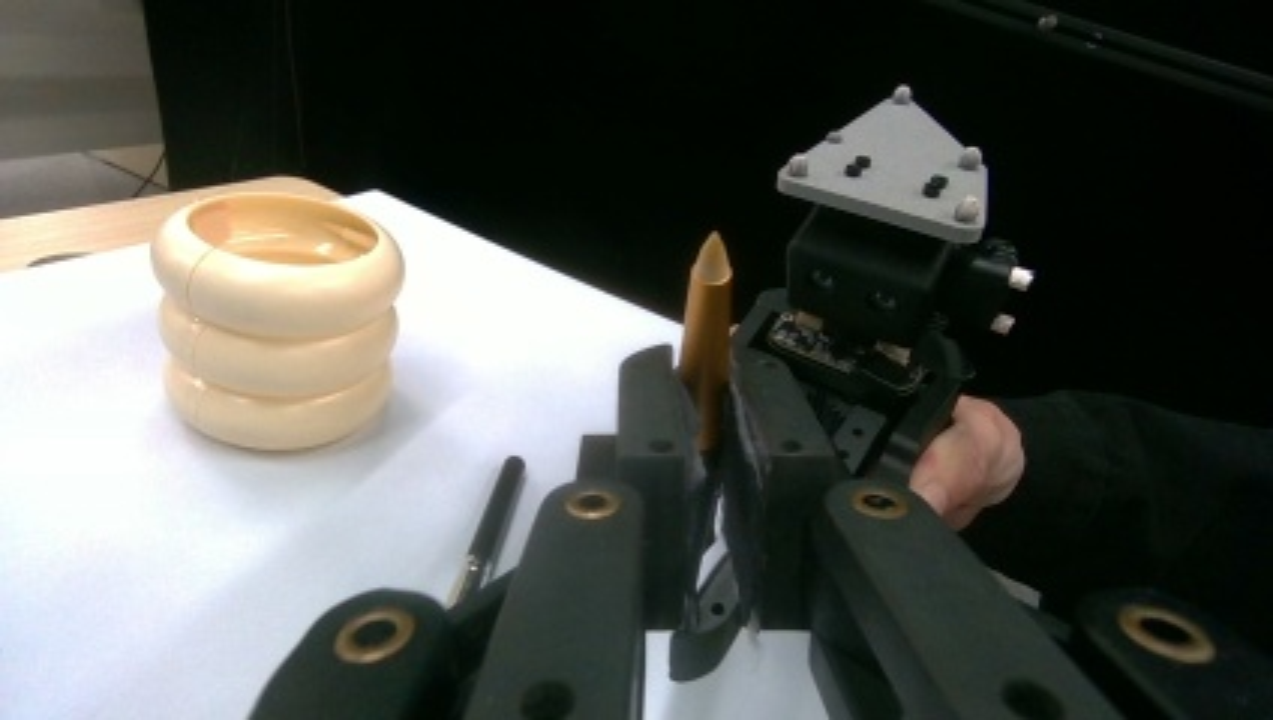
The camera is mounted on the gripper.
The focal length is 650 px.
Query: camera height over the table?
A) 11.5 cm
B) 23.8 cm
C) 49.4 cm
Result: B
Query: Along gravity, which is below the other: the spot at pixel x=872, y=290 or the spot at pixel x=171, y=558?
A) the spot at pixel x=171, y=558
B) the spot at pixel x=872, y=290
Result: A
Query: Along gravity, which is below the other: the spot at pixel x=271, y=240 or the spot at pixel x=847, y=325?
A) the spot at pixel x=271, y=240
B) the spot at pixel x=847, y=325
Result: A
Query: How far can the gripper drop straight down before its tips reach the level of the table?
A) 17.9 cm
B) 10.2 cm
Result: A
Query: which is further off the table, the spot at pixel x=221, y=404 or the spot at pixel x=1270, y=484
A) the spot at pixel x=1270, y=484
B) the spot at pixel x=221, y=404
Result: A
